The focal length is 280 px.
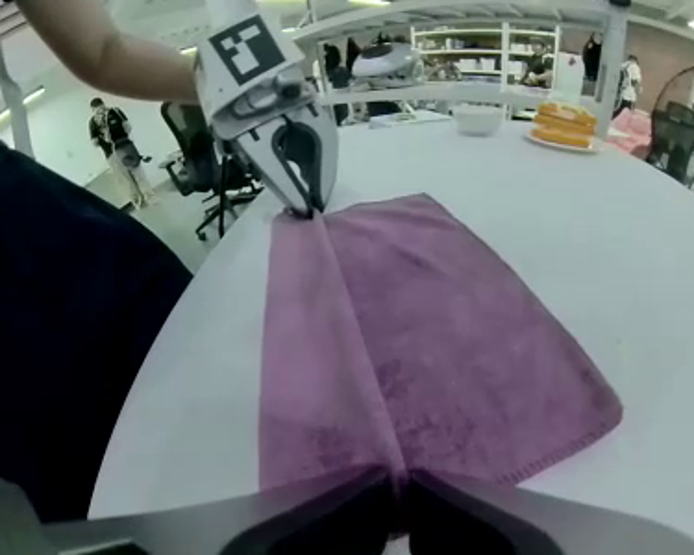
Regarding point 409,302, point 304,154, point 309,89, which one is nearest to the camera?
point 409,302

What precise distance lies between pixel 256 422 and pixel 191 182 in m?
2.276

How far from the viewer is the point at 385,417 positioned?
121 mm

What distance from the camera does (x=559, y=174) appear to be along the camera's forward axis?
308mm

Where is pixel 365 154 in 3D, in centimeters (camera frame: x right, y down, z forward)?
(2.8, -21.4, 47.7)

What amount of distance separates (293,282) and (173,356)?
0.109 m

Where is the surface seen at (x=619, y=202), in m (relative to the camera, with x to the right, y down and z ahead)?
(0.311, -0.105, 0.236)

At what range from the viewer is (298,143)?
0.309 meters

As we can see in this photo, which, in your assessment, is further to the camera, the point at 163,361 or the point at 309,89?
the point at 309,89

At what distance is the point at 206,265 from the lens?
289mm

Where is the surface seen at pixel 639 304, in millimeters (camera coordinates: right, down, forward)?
(200, 10, 130)

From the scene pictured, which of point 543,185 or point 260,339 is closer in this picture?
point 260,339

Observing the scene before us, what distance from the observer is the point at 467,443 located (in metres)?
0.104

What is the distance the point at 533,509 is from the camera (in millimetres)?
49

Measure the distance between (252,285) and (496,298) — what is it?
192 mm

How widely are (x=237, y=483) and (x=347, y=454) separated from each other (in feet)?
0.191

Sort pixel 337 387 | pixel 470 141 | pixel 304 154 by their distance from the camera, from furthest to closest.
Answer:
pixel 470 141, pixel 304 154, pixel 337 387

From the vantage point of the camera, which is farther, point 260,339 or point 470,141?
point 470,141

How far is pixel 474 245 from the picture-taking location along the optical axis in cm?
21.1

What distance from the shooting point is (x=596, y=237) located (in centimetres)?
19.3

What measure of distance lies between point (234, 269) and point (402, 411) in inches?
8.34

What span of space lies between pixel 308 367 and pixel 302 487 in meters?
0.081

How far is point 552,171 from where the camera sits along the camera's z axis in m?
0.319
